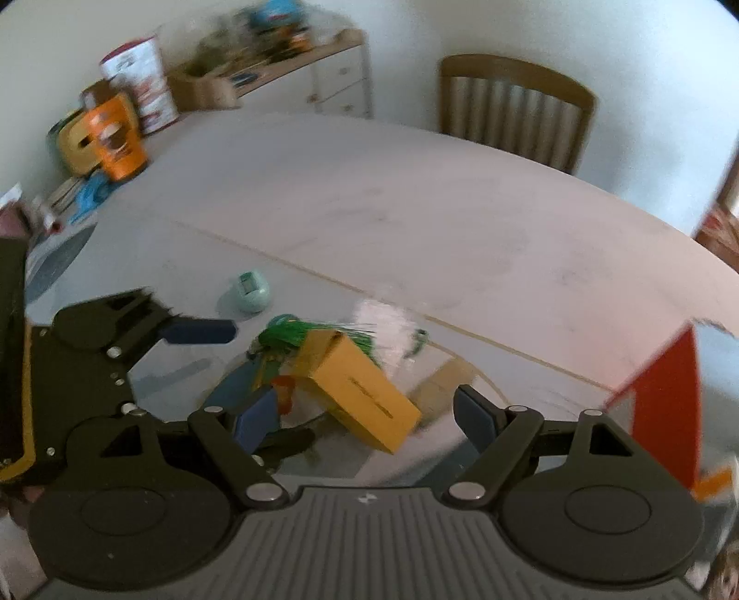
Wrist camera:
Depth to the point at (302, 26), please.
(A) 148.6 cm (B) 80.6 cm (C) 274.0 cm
B
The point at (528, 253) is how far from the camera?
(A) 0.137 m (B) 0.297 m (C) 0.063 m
B
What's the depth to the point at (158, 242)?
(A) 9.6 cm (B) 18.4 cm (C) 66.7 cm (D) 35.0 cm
D
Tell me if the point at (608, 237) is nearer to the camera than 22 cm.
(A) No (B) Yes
A
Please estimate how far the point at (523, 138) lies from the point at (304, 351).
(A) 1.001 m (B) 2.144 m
A
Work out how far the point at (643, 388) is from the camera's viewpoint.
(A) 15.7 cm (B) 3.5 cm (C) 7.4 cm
A
